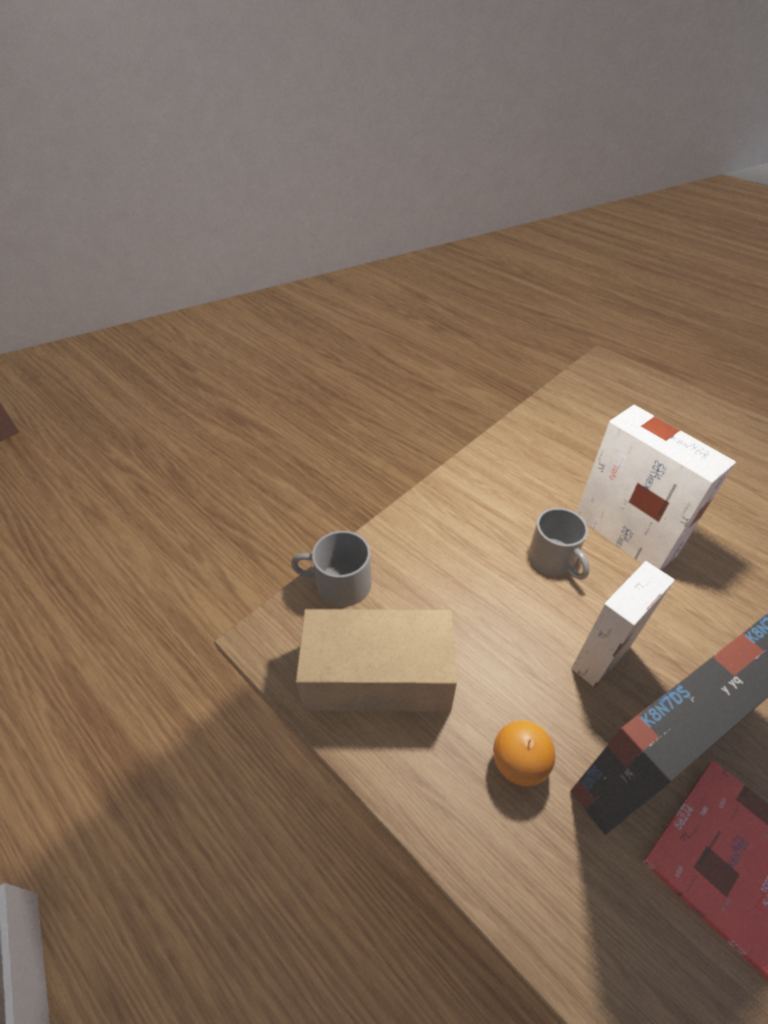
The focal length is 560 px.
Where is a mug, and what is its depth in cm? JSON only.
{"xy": [339, 561], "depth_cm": 90.6}
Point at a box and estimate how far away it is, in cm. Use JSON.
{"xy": [377, 660], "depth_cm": 70.4}
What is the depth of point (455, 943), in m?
1.139
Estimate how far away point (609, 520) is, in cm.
91.3
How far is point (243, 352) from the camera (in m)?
2.562
